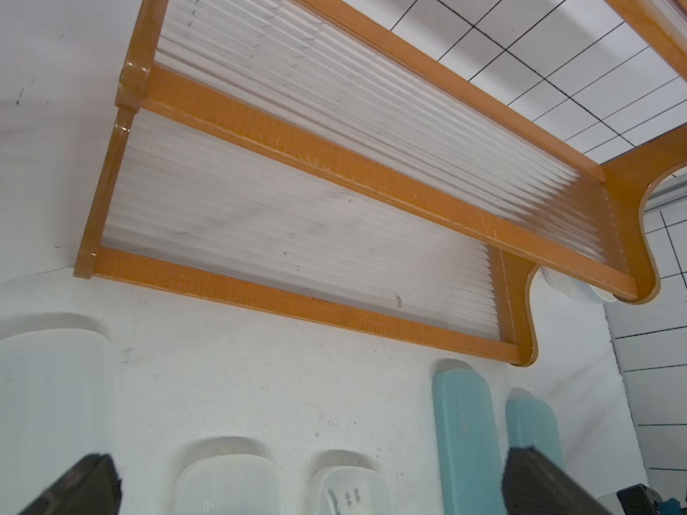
What forward distance along the tool axis separates the fingertips from the labelled frosted case at (x=227, y=488)?
4.9 in forward.
Across and up/down, how far is the labelled frosted case at (x=227, y=488) from where the TCP is pointing?
Go 1.9 in to the left and 7.8 in down.
